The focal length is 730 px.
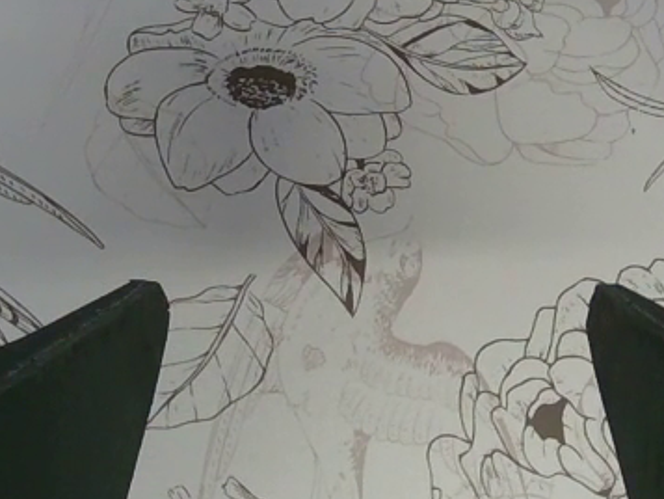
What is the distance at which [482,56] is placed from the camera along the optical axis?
251 millimetres

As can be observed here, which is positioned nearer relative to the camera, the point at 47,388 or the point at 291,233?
the point at 47,388

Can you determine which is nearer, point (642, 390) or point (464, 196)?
point (642, 390)

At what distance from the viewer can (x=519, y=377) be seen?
0.841ft

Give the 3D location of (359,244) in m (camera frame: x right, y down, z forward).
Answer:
(0.010, -0.002, 0.250)

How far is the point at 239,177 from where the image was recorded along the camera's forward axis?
0.808 feet

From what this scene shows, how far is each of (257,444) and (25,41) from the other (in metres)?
0.152

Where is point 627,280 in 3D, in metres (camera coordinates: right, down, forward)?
(0.107, 0.011, 0.258)

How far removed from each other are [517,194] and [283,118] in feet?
0.283

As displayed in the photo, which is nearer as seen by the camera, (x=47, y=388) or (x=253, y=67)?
(x=47, y=388)

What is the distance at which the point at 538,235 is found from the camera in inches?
10.04

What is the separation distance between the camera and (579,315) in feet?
0.844

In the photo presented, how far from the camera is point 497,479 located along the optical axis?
25.7 cm

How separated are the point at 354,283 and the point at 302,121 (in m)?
0.058

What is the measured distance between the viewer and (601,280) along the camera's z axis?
0.844 ft

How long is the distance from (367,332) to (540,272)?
65 millimetres

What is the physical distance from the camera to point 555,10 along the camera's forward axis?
0.829 feet

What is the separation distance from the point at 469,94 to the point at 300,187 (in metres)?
0.068

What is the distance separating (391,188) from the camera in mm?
250

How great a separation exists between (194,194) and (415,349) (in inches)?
3.61

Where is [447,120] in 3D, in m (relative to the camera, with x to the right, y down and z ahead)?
(0.040, -0.045, 0.251)
